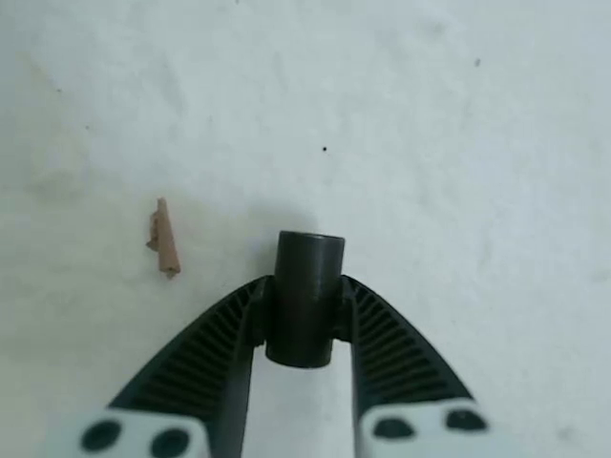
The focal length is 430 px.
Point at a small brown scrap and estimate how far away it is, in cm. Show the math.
Location: (164, 239)
Edge pixels: (154, 212), (168, 277)
Size in pixels = √((168 − 154)² + (277 − 212)²) = 66 px
Actual size ≈ 1.9 cm
Depth = focal length × actual size ÷ size in pixels = 430 × 1.9 ÷ 66 = 12.4 cm
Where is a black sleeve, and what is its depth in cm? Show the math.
Location: (305, 277)
Edge pixels: (296, 366), (314, 234)
Size in pixels = √((314 − 296)² + (366 − 234)²) = 133 px
Actual size ≈ 3.6 cm
Depth = focal length × actual size ÷ size in pixels = 430 × 3.6 ÷ 133 = 11.6 cm
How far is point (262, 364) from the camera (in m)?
0.131
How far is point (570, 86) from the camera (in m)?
0.128
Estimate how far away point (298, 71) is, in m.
0.120
